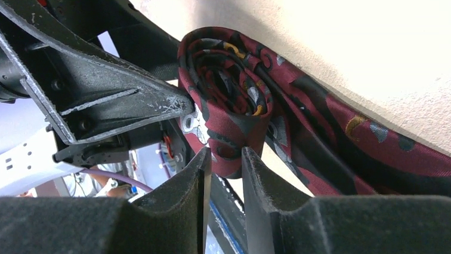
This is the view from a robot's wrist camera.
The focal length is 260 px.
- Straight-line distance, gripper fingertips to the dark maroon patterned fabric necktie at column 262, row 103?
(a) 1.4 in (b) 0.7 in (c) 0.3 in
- a
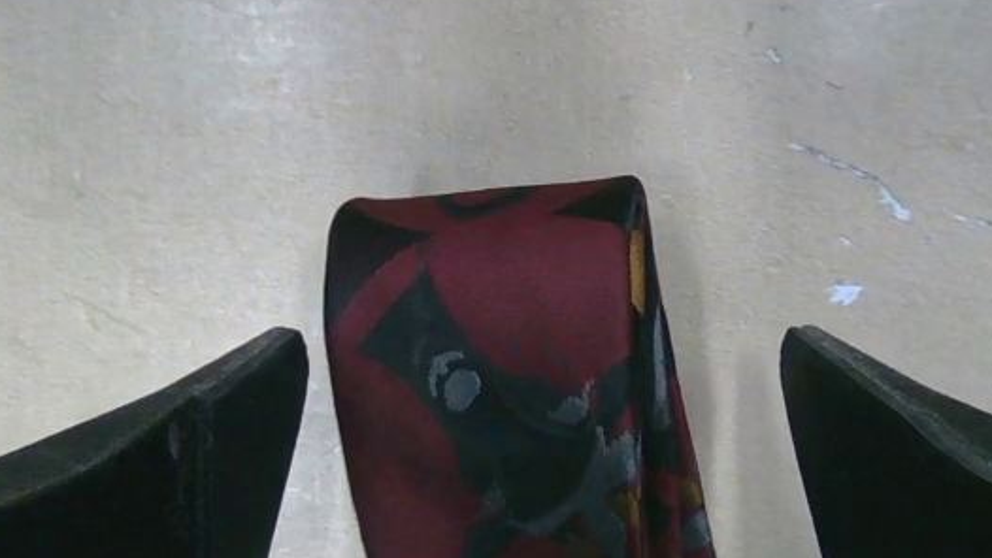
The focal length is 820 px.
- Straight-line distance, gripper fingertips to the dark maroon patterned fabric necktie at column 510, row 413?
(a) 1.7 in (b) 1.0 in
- b
